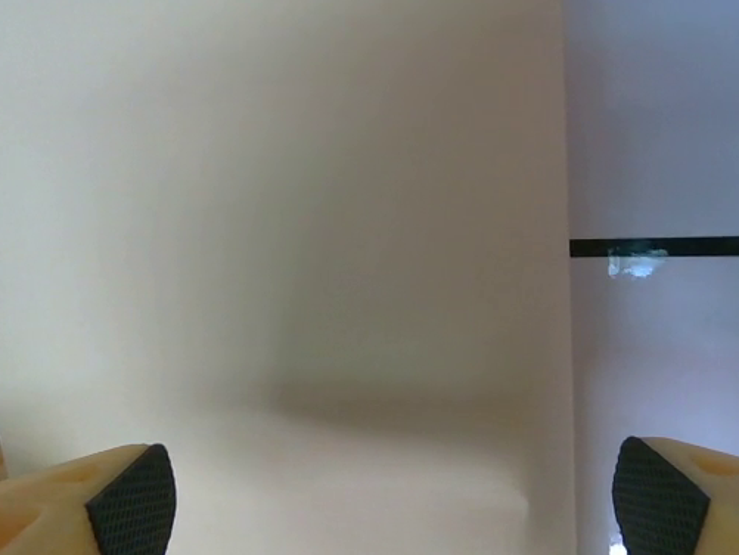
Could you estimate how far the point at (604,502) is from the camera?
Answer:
Approx. 5.1 in.
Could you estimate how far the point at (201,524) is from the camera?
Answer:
Approx. 5.0 in.
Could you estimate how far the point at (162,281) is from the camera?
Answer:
Approx. 4.5 in.
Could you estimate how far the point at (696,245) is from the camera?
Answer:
Approx. 4.6 in.
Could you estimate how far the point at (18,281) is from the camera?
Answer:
Approx. 4.7 in.
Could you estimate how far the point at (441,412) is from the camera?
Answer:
Approx. 4.3 in.
